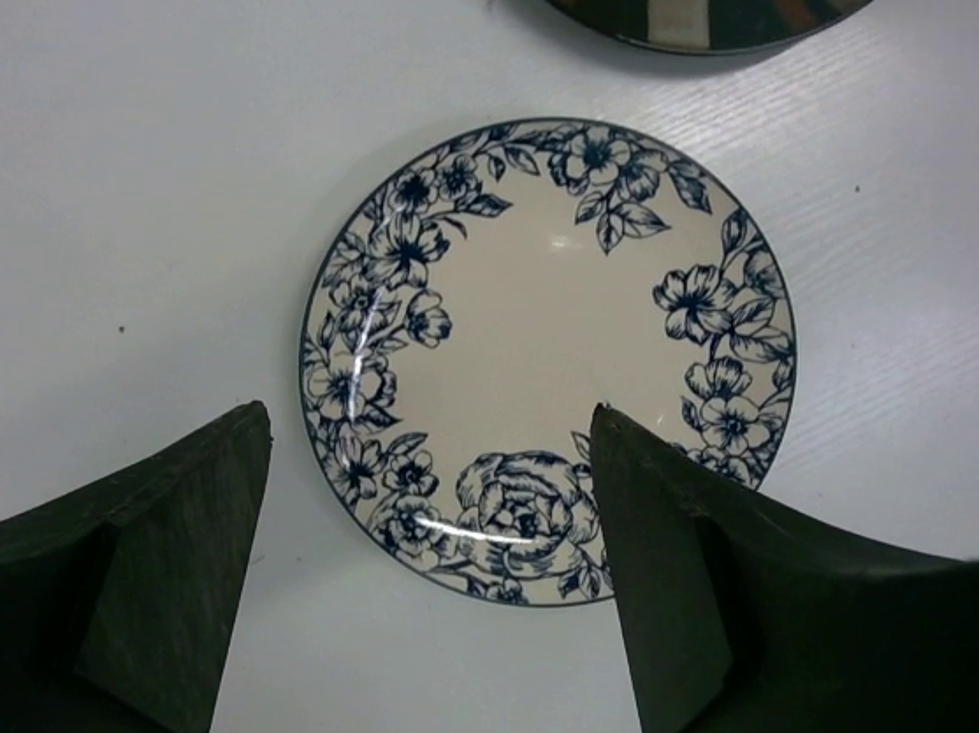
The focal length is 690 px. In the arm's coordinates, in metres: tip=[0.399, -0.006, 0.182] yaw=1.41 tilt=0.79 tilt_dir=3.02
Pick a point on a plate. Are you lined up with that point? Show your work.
Plate: pixel (552, 268)
Where the gripper would land, going straight down: (456, 349)
Offset right in the image ≈ 0.044 m
Offset up in the image ≈ 0.037 m
Image right, in the arm's axes = (cos(yaw), sin(yaw)) = (cos(1.41), sin(1.41)) = (0.160, 0.987)
Image up, in the arm's axes = (-sin(yaw), cos(yaw)) = (-0.987, 0.160)
Move = offset right × image right + offset up × image up = 0.044 × (0.160, 0.987) + 0.037 × (-0.987, 0.160) = (-0.029, 0.049) m
New position = tip + move = (0.399, -0.006) + (-0.029, 0.049) = (0.370, 0.043) m
Distance to move = √((-0.029)² + 0.049²) = 0.057 m
Lined up (within 0.02 m)? 0.057 ≥ 0.02, so no
